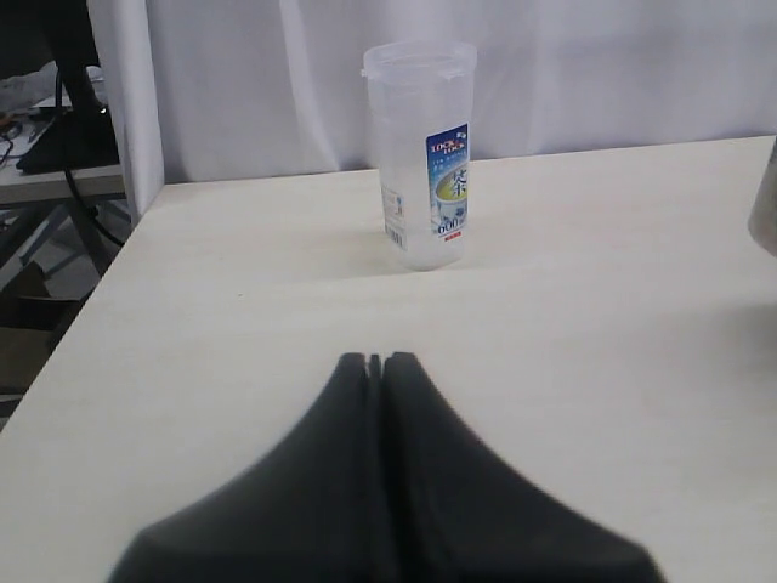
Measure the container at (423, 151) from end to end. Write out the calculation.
Physical size ≈ 17.8 cm
Edges: (408, 266), (420, 41)
Apparent size = sqrt((420 - 408)^2 + (266 - 41)^2) = 225 px
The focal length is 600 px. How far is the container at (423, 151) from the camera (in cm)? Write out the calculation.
Distance from the camera = focal length * physical size / apparent size = 600 * 17.8 / 225 = 47.5 cm
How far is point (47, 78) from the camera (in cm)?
100.6
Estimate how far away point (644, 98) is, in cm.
65.8
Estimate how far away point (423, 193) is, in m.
0.457
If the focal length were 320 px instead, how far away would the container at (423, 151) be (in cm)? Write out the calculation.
Distance from the camera = focal length * physical size / apparent size = 320 * 17.8 / 225 = 25.3 cm
